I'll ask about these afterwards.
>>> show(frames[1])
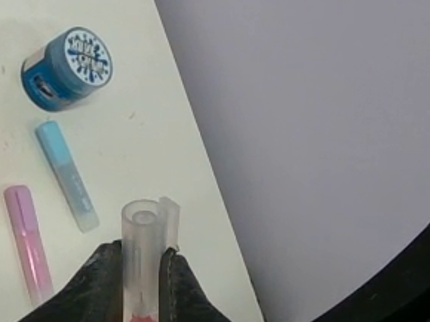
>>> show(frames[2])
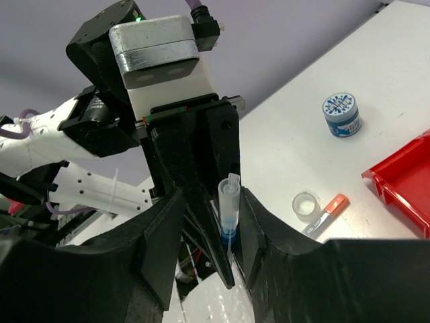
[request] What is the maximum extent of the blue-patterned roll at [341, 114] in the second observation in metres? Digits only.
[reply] 0.091
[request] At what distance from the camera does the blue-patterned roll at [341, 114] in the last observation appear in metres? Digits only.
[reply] 0.512
